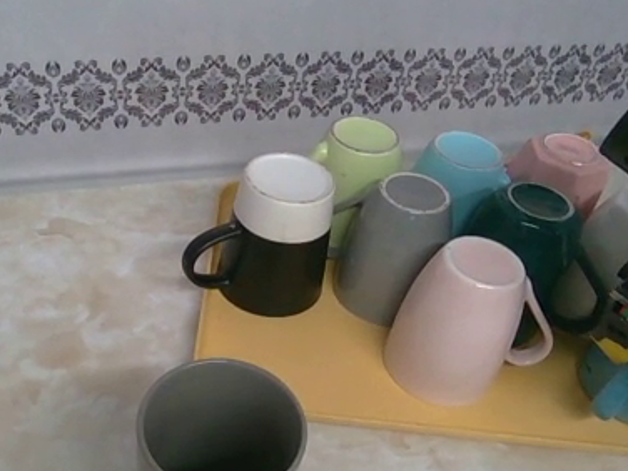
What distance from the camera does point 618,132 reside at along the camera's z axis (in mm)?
330

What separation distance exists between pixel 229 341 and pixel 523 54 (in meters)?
0.486

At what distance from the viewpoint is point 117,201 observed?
60.1 cm

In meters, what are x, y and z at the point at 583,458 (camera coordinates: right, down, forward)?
(0.184, 0.154, 0.465)

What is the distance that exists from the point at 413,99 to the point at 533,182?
0.264 metres

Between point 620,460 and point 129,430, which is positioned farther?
point 620,460

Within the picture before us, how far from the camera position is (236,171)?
694mm

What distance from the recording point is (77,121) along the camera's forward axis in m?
0.612

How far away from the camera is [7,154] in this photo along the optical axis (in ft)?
1.980

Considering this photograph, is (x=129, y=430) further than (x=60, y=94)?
No

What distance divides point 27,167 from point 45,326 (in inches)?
8.54

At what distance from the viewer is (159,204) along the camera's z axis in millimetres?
607

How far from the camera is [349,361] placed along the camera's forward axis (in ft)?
1.617

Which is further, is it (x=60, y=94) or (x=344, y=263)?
(x=60, y=94)

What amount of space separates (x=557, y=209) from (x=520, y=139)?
37.3cm

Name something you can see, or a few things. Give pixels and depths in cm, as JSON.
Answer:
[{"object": "yellow tray", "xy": [368, 389], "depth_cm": 47.5}, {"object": "grey upturned mug", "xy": [393, 248], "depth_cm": 49.0}, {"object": "light green mug", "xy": [364, 156], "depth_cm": 52.9}, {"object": "pale pink mug", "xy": [460, 323], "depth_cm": 43.7}, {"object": "light blue mug", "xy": [460, 164], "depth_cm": 54.0}, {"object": "dark green mug", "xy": [535, 231], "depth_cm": 48.0}]

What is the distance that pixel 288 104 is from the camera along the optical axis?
0.691 meters

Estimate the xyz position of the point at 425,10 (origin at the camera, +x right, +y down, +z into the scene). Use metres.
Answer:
(0.106, -0.219, 0.687)
